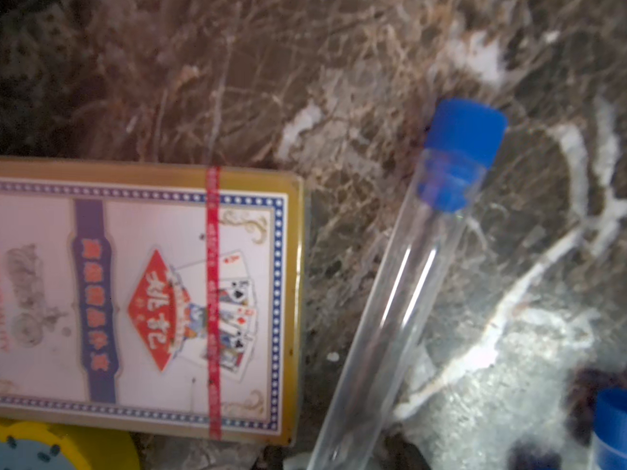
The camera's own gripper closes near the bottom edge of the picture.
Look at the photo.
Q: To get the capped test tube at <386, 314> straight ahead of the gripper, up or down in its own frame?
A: up
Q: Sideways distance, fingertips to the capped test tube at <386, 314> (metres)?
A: right by 0.014
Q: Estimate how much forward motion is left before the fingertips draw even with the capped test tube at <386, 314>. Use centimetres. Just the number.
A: 1.3
